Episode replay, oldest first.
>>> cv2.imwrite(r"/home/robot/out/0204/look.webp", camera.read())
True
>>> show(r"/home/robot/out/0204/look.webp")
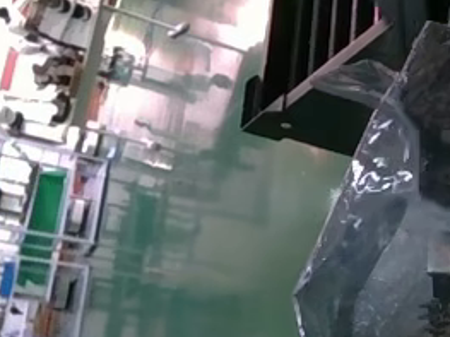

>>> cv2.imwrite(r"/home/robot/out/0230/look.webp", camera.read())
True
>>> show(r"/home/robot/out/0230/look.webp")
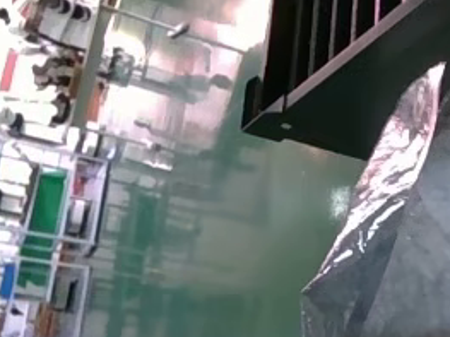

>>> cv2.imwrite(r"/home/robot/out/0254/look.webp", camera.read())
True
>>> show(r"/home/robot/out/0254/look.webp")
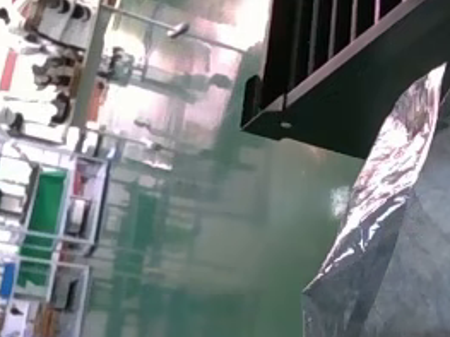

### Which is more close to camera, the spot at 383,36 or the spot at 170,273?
spot at 383,36

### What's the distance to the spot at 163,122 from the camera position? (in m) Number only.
5.63

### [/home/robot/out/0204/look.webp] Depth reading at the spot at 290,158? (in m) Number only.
3.16

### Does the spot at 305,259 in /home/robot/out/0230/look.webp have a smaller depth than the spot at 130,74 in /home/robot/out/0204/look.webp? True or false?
True

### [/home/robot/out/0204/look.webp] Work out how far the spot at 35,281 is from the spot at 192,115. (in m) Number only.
2.98

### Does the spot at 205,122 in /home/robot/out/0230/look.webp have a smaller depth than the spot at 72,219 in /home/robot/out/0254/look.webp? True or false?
True

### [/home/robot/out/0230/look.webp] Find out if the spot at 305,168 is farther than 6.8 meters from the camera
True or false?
False

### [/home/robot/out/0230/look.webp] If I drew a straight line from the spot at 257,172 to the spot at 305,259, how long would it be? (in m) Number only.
0.86

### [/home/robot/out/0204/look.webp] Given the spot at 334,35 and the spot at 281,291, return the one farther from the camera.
spot at 281,291

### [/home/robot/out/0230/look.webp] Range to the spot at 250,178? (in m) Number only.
3.59

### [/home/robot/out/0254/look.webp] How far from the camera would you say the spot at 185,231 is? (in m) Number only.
4.47

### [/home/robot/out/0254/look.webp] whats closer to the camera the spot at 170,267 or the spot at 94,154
spot at 170,267

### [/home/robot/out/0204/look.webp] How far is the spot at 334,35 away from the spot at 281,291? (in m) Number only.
2.38

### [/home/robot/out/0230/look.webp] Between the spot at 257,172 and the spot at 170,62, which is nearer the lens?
spot at 257,172

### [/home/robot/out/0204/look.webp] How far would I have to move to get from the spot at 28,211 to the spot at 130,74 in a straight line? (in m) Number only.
1.75

